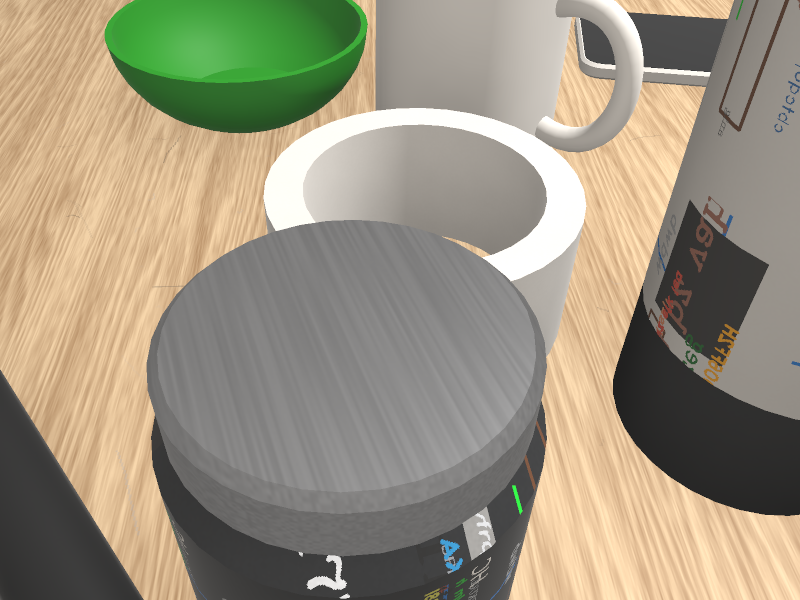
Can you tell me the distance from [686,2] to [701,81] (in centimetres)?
12.0

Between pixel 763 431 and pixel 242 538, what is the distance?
0.446ft

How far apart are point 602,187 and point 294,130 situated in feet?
0.468

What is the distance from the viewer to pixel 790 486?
197 mm

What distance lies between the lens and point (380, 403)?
0.110 meters

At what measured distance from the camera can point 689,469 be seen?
208 mm

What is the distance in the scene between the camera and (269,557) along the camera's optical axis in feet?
0.362

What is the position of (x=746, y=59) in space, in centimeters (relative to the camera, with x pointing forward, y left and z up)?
(15.2, -7.0, 4.9)

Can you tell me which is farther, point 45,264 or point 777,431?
point 45,264

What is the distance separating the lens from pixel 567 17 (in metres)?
0.287

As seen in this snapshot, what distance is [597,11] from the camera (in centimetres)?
26.7

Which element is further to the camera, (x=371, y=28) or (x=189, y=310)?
(x=371, y=28)

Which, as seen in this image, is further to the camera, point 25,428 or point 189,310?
point 25,428

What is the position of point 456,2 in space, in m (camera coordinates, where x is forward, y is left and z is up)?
(0.265, -0.020, 0.105)

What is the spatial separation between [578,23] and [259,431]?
1.283 ft

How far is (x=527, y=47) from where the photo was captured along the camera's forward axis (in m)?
0.279

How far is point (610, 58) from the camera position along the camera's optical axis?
39.7cm
